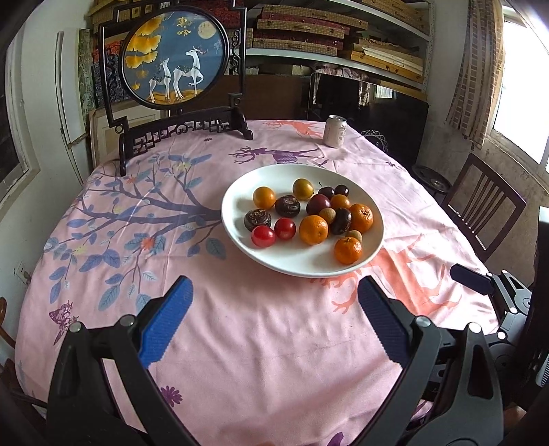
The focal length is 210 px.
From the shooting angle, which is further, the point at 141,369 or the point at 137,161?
the point at 137,161

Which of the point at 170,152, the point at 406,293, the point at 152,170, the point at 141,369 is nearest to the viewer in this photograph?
the point at 141,369

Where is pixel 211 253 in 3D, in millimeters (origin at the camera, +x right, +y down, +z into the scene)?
(-88, 43, 282)

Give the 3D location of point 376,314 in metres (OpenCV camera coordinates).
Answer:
(0.051, 0.046, 0.089)

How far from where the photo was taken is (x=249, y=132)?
576mm

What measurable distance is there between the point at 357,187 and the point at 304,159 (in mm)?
171

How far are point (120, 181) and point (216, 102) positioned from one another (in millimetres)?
923

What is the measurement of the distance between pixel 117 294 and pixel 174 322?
20.7 centimetres

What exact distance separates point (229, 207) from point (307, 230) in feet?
0.40

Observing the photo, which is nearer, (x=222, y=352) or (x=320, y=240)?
(x=222, y=352)

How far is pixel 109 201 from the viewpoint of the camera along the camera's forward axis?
350 millimetres

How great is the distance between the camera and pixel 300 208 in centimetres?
35.4

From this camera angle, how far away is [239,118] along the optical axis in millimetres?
576

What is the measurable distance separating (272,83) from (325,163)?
902 mm

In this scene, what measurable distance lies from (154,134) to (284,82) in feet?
2.99

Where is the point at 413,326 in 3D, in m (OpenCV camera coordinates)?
(0.057, 0.043, 0.066)

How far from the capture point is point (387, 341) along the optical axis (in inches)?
2.92

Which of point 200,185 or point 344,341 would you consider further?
point 200,185

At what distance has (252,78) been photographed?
1.03 m

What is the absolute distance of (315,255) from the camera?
284 mm

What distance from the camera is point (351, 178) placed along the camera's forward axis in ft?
1.49

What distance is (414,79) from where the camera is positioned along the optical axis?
1.05 meters

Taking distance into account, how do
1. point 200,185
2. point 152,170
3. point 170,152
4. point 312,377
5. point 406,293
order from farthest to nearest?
1. point 170,152
2. point 152,170
3. point 200,185
4. point 406,293
5. point 312,377
